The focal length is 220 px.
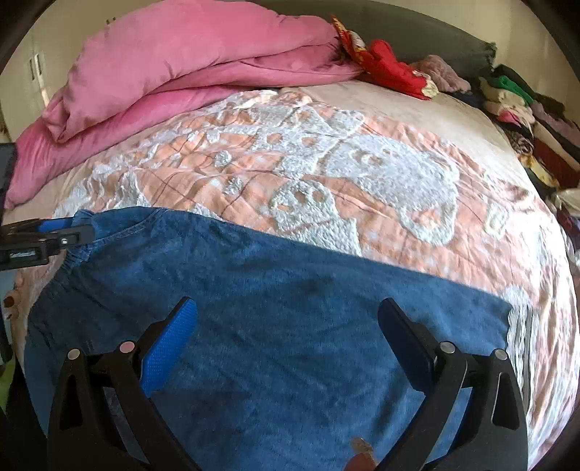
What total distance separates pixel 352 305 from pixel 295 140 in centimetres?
23.5

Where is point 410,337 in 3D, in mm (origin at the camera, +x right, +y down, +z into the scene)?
(48, 39, 72)

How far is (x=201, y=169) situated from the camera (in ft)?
0.780

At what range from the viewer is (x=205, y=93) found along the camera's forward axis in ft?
1.386

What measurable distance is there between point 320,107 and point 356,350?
36.2 cm

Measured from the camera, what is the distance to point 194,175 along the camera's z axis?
22.5 cm

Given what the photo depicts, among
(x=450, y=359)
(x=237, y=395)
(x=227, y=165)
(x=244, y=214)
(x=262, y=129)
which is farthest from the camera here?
(x=262, y=129)

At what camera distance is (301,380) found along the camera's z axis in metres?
0.117

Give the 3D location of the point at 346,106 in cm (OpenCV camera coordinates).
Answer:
(13.2, -29.9, 42.9)

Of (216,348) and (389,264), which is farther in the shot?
(389,264)

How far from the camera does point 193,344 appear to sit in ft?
0.412

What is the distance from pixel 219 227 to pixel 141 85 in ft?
1.093

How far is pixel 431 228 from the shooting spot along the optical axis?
199 mm

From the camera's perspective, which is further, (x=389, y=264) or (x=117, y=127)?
(x=117, y=127)

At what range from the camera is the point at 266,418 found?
0.323ft

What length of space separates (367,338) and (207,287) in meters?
0.115

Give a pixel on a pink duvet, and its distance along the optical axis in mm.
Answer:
[181, 62], 269 mm

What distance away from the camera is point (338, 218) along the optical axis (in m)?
0.201
